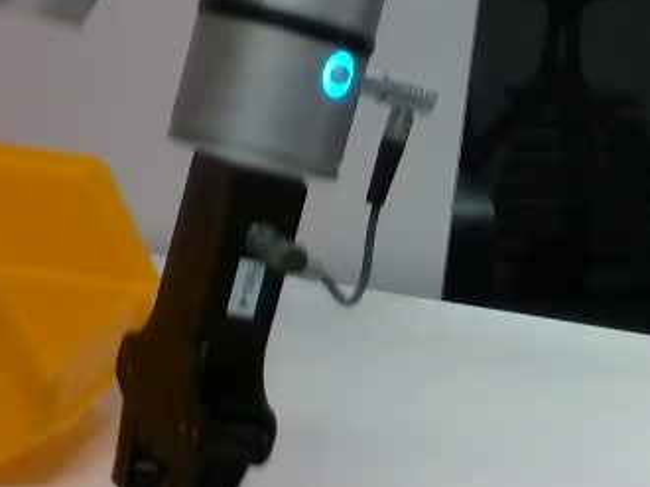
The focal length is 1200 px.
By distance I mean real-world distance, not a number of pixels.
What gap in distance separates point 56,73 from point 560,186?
3.702 feet

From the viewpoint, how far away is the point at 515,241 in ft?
6.151

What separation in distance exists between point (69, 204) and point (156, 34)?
290mm

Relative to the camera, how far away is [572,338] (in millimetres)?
768

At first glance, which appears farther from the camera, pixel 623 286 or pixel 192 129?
pixel 623 286

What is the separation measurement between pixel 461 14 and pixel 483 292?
72.1 cm

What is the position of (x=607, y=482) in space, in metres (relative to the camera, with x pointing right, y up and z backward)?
(0.134, -0.114, -0.568)

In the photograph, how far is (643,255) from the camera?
1.859 m

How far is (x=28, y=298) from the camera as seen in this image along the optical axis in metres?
0.603

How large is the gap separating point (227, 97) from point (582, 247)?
1.564m

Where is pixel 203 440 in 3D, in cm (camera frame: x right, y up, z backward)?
(-3.6, -5.8, -36.2)

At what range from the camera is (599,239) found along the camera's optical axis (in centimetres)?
186.0

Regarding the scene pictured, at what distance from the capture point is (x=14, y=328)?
0.483 m

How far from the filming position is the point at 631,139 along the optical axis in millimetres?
1832

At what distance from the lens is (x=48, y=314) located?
23.73 inches

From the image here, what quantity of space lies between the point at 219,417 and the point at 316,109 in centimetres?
9.8

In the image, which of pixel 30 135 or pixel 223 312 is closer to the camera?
pixel 223 312

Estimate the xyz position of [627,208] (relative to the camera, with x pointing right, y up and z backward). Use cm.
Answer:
(47.2, 5.5, -184.7)

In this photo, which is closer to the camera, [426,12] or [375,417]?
[375,417]

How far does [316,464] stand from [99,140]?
397mm

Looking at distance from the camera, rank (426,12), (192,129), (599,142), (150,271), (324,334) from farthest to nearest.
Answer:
(599,142) > (426,12) > (324,334) > (150,271) > (192,129)

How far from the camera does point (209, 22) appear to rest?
1.209ft

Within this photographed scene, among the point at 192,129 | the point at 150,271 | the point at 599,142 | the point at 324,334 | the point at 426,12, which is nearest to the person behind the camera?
the point at 192,129
